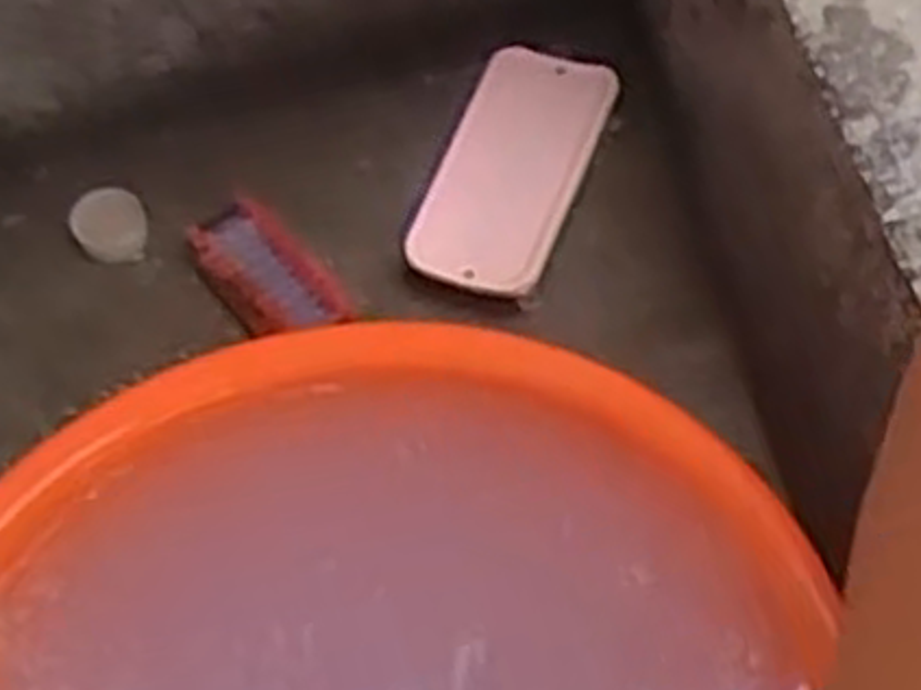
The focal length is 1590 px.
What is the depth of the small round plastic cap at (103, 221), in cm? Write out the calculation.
Edges: (66, 225), (149, 225)
Physical size ≈ 4.1 cm
Size in pixels = 149 - 66 = 83 px
Distance = focal length * physical size / size in pixels = 1590 * 4.1 / 83 = 78.5 cm
